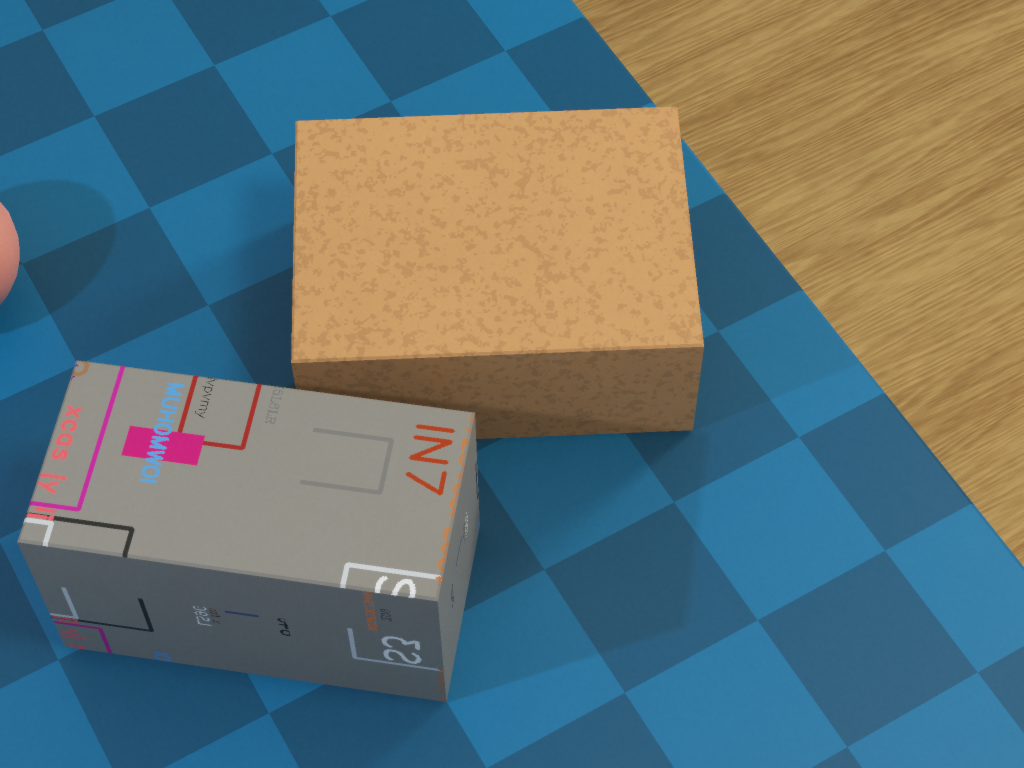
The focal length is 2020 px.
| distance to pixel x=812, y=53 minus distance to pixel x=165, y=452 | 130.0 centimetres |
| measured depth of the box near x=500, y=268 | 66.8 centimetres |
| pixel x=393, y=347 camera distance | 65.1 centimetres |
